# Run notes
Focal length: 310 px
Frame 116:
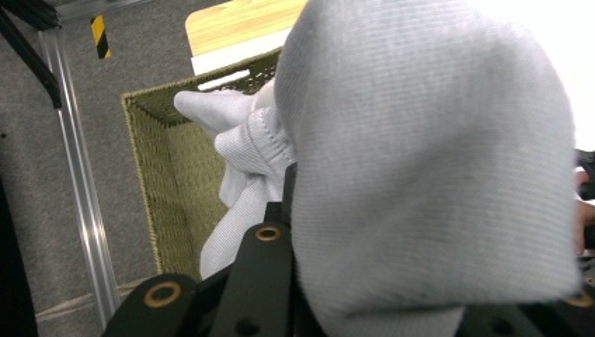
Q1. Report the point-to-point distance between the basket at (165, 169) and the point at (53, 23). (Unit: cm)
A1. 118.7 cm

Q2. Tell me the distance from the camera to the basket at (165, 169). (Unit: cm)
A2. 45.7 cm

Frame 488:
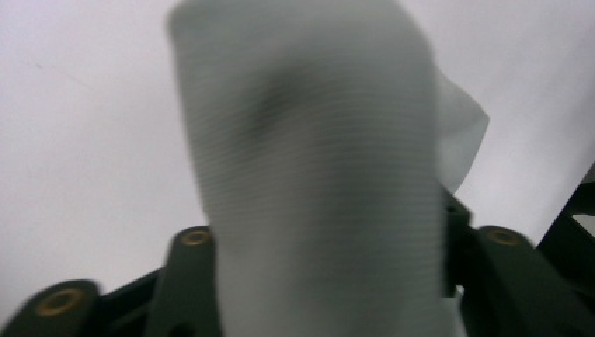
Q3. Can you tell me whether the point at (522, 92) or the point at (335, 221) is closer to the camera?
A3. the point at (335, 221)

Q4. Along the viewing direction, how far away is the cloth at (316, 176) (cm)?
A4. 6.6 cm

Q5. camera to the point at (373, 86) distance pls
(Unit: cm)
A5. 6.6 cm

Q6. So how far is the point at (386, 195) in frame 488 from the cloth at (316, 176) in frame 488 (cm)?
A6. 1.5 cm

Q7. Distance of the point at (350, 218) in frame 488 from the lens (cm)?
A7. 6.4 cm

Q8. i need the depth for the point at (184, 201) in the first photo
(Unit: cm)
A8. 48.0 cm

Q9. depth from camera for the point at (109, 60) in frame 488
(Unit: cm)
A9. 23.7 cm

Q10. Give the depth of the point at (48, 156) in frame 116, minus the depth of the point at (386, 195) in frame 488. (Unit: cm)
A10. 108.2 cm

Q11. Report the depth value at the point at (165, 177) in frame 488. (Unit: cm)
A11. 23.4 cm

